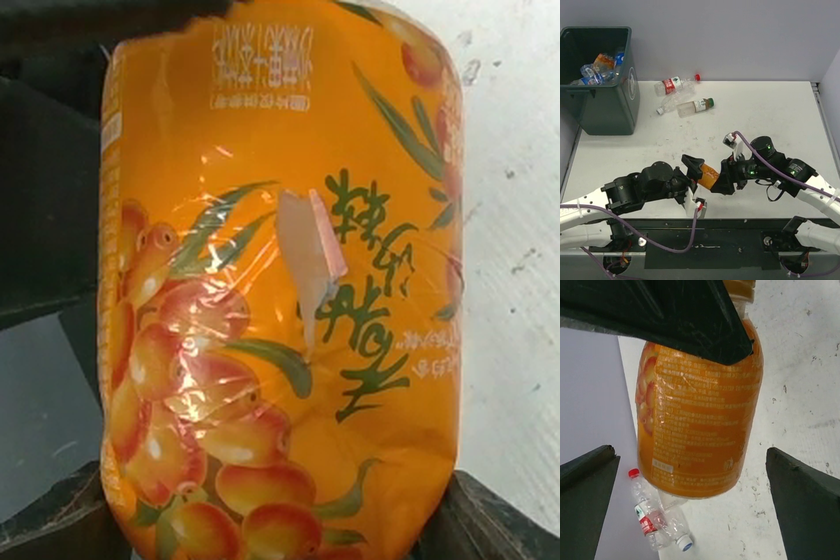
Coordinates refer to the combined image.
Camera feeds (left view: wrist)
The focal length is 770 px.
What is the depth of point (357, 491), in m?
0.107
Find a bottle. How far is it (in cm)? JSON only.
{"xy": [281, 315], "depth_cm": 10.3}
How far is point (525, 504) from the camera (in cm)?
32.2
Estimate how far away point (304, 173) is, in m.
0.104
